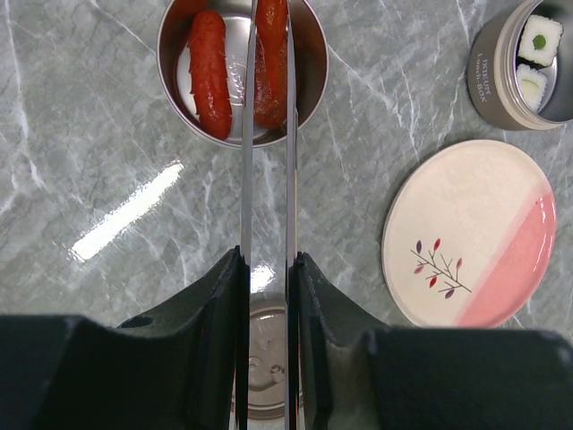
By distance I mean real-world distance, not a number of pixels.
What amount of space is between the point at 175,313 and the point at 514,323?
0.454m

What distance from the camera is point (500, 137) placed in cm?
36.4

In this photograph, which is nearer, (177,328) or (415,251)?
(177,328)

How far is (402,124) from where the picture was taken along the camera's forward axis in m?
0.336

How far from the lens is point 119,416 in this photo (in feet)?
0.148

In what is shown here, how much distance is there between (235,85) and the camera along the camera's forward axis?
0.288 metres

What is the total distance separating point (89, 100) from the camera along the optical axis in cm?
27.0

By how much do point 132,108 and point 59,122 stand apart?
0.055 metres

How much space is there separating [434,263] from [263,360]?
0.198 metres

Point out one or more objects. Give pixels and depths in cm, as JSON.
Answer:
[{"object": "round tin", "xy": [166, 45], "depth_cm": 23.6}, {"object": "red sausage", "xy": [271, 72], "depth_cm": 20.1}]

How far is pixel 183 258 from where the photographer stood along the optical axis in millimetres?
306

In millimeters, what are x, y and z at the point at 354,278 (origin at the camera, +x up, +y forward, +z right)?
(-61, 349, 68)

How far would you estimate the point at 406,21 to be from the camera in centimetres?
32.1

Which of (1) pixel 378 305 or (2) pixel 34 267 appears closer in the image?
(2) pixel 34 267

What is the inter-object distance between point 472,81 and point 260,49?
241 mm

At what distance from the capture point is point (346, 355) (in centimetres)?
4.4

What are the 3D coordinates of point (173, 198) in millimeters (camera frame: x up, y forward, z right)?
(16, 296, -95)

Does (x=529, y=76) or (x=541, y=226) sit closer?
(x=529, y=76)
